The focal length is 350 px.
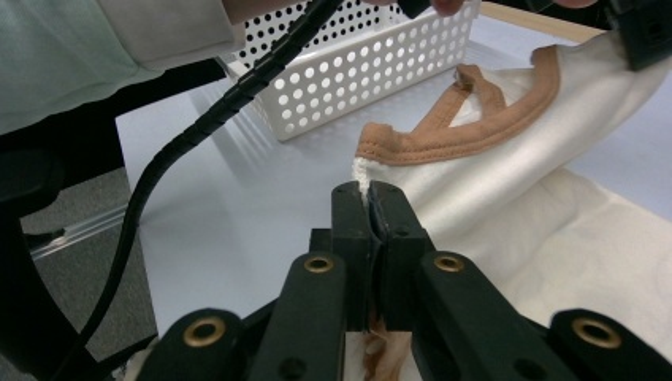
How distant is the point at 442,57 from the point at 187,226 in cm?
30.1

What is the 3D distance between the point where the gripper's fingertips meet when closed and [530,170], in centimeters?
12.4

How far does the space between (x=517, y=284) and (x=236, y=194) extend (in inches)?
8.37

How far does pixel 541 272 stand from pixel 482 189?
67mm

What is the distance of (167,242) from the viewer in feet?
0.846

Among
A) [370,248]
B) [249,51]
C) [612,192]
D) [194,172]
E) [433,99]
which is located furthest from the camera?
[249,51]

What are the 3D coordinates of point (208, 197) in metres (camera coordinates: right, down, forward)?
(-0.106, 0.006, 0.287)

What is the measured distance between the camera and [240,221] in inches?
10.41

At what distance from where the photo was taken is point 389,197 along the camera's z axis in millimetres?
98

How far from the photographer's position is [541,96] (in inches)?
7.70

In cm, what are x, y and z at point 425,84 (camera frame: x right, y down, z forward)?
(9.8, -11.4, 37.3)

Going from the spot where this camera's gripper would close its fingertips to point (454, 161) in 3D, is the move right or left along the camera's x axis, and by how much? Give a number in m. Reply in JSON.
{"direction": "right", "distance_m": 0.054}

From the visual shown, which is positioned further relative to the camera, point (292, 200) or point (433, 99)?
point (433, 99)

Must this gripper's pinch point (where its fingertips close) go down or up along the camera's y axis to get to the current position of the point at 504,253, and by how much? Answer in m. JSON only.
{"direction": "down", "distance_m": 0.031}

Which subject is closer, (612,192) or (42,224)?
(612,192)

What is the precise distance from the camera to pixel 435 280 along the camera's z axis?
0.066 m

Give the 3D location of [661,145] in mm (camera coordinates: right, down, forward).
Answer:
(252, -35, 265)

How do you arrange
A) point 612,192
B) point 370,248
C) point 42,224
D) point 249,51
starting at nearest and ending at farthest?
point 370,248 → point 612,192 → point 249,51 → point 42,224

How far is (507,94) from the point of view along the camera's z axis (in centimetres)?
20.3

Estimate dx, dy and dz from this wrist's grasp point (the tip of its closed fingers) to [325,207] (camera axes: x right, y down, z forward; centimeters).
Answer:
(-1.6, 0.6, 15.1)

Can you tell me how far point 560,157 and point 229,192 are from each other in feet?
0.777

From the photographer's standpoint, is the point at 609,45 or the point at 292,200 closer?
the point at 609,45

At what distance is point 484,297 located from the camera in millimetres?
61

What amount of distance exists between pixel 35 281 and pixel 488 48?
572 mm

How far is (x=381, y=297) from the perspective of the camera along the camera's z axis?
8.3 centimetres

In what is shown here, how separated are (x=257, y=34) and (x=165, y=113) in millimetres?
144

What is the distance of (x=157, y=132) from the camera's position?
0.371 m
